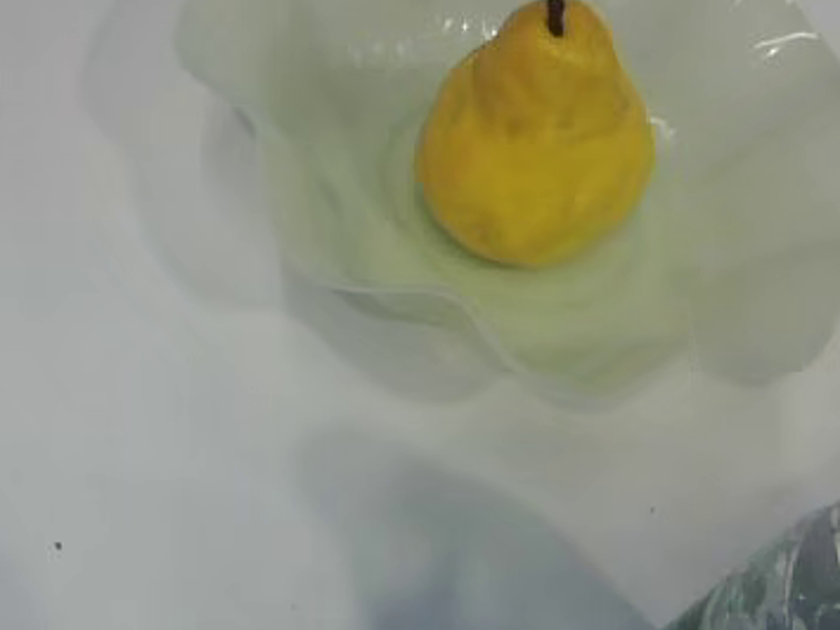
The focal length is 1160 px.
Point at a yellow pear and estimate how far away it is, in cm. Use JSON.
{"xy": [533, 133], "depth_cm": 32.9}
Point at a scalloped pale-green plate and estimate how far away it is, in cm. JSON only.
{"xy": [774, 223], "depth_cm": 40.0}
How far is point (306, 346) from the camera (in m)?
0.34
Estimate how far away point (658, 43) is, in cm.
41.8
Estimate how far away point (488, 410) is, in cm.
35.2
